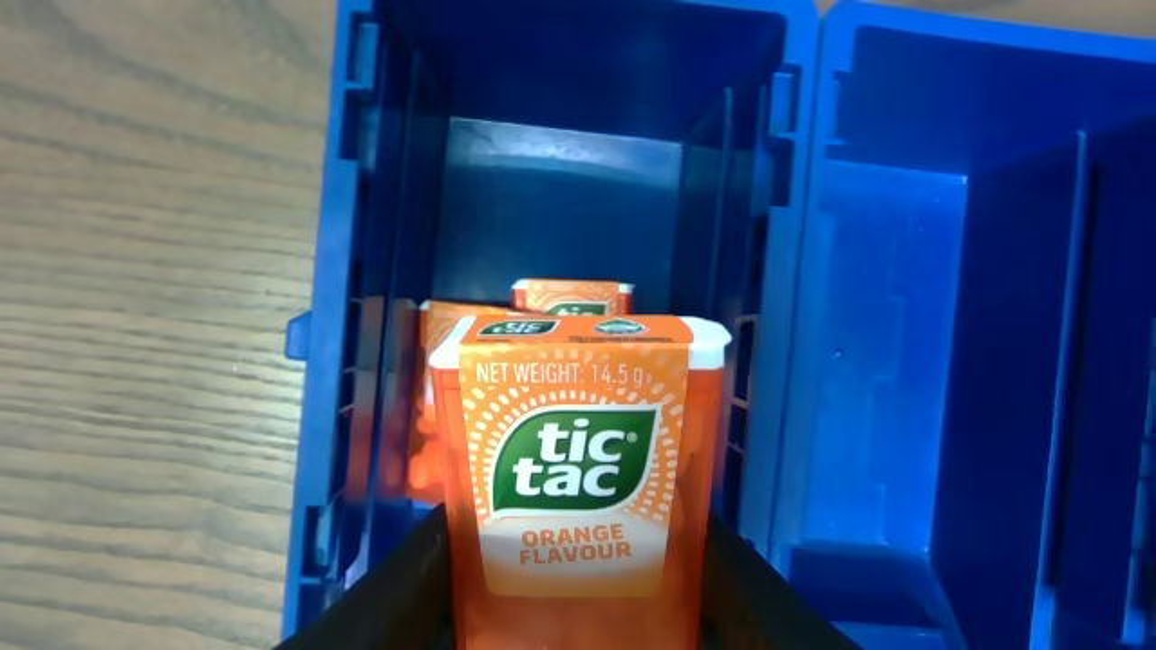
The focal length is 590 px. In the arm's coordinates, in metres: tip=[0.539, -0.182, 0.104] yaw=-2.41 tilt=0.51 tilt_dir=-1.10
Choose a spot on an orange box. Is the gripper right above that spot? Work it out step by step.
Orange box: at (580, 398)
Spot straight below the gripper: (566, 543)
Offset right in the image: about -0.001 m
Offset up in the image: about 0.026 m
Image right, in the arm's axes = (cos(yaw), sin(yaw)) = (cos(-2.41), sin(-2.41)) = (-0.744, -0.668)
Image up, in the arm's axes = (-sin(yaw), cos(yaw)) = (0.668, -0.744)
Move = offset right * image right + offset up * image up = -0.001 * (-0.744, -0.668) + 0.026 * (0.668, -0.744) = (0.018, -0.019) m
Target = tip + move = (0.539, -0.182) + (0.018, -0.019) = (0.557, -0.201) m
Distance to move = sqrt(0.018^2 + (-0.019)^2) = 0.026 m
Lined up (within 0.02 m)? 0.026 >= 0.02, so no
